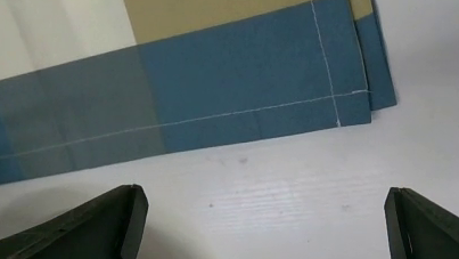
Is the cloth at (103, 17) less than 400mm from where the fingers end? Yes
